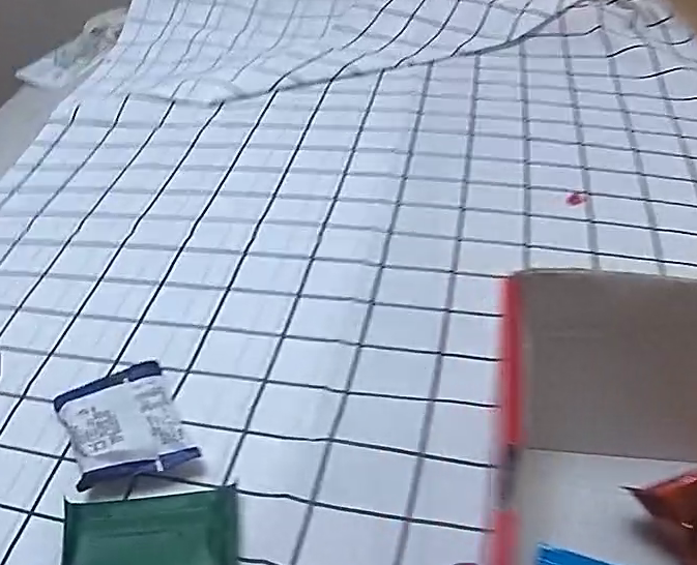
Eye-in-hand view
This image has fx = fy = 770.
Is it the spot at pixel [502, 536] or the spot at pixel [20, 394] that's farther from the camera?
the spot at pixel [20, 394]
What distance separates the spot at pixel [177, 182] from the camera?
approximately 0.621 m
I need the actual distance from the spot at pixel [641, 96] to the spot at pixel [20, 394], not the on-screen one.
approximately 0.614 m
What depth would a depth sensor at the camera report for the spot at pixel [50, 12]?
approximately 1.114 m
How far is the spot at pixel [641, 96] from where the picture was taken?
approximately 0.707 m
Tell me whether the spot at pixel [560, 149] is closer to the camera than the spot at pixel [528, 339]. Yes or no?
no
